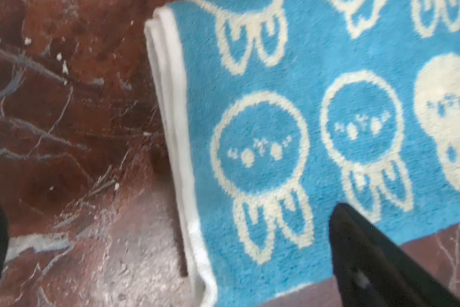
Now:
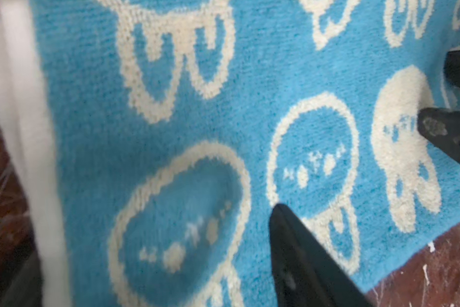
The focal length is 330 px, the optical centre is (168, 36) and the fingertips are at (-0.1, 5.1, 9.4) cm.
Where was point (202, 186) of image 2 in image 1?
[265, 118]
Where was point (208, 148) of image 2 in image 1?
[269, 96]
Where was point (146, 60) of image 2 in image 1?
[231, 40]
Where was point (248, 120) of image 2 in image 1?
[301, 84]
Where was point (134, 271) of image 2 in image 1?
[226, 164]
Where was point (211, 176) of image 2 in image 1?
[273, 115]
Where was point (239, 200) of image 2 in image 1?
[299, 138]
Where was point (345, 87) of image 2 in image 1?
[383, 67]
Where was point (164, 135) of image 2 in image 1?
[239, 82]
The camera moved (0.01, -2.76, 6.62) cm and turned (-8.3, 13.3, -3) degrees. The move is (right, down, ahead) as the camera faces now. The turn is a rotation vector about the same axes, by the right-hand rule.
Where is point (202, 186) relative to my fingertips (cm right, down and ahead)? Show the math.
Match in image 1: (265, 118)
Lens distortion: small
Without the rotation = (265, 118) rotated by (8.3, -13.3, 3) degrees = (181, 69)
Disparity in y = 69 - 186 = -117 px
Pixels from centre = 69 - 36 = 33 px
Depth = (focal length * move down - pixels from centre * move ahead) / disparity = (330 * (-2.76) - 33 * 6.62) / (-117) = (-910.8 - 218.46) / (-117) = -1129.26 / (-117) = 9.7 cm
Right of the camera: about 1.0 cm
Down from the camera: about 4.1 cm
Offset = (right, down, depth) - fingertips = (1.0, 4.1, 9.7) - (-0.1, 5.1, 9.4) = (1.1, -1.0, 0.3) cm
If I closed now, would that point be between the fingertips? maybe
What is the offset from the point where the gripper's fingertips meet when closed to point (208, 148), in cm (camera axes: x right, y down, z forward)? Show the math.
Match in image 1: (269, 96)
Lens distortion: small
Without the rotation = (269, 96) rotated by (8.3, -13.3, 3) degrees = (187, 49)
Disparity in y = 49 - 148 = -99 px
Pixels from centre = 49 - 36 = 13 px
Depth = (focal length * move down - pixels from centre * move ahead) / disparity = (330 * (-2.76) - 13 * 6.62) / (-99) = (-910.8 - 86.06) / (-99) = -996.86 / (-99) = 10.1 cm
Right of the camera: about 1.2 cm
Down from the camera: about 3.2 cm
Offset = (right, down, depth) - fingertips = (1.2, 3.2, 10.1) - (-0.1, 5.1, 9.4) = (1.3, -1.9, 0.7) cm
If I closed now, would that point be between the fingertips? maybe
